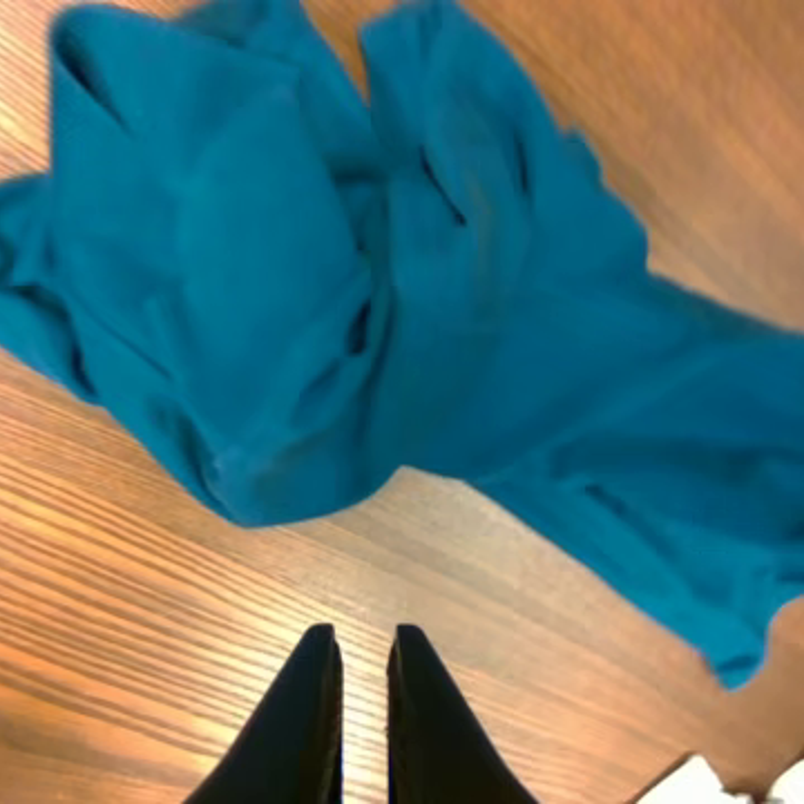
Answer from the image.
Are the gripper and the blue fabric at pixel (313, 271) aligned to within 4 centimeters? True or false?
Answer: True.
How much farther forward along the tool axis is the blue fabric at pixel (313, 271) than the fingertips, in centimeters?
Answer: 23 centimeters or so.
